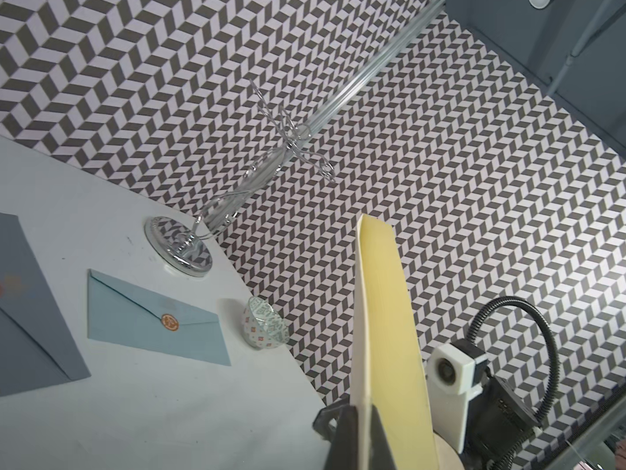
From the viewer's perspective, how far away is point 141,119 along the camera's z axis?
0.622m

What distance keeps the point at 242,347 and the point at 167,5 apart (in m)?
0.568

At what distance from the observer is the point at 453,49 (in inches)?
33.27

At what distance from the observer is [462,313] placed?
0.696 m

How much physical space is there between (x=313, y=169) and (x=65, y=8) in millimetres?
572

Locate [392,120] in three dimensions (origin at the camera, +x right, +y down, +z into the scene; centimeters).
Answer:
(24.0, -31.0, 85.5)

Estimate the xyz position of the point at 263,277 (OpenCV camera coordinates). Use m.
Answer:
(-0.137, 0.119, 0.879)

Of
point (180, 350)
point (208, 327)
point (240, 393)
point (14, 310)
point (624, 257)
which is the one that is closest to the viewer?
point (14, 310)

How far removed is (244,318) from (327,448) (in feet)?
0.948

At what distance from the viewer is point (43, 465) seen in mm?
257

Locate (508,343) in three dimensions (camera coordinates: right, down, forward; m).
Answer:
(0.467, 0.242, 0.655)

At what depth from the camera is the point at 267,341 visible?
1.947 feet

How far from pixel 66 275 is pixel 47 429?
0.605 ft

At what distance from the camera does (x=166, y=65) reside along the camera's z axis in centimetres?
58.2

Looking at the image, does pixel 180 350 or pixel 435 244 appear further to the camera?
pixel 435 244

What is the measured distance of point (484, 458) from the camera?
273mm

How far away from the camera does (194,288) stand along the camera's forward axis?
0.603m

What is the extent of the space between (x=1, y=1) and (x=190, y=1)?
23.4 centimetres

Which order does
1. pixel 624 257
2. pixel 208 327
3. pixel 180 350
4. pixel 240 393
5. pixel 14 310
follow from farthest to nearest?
pixel 624 257
pixel 208 327
pixel 240 393
pixel 180 350
pixel 14 310

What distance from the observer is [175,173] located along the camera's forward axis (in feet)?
2.460

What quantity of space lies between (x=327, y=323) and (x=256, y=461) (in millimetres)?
402

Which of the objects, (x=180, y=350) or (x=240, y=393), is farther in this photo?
(x=240, y=393)
